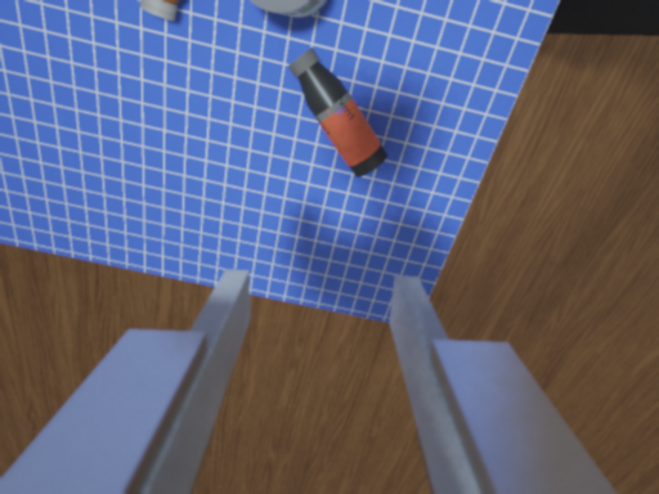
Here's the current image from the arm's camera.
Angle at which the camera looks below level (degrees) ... 61
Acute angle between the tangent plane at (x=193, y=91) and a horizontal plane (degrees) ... 0
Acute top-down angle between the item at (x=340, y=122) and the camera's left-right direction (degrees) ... 55
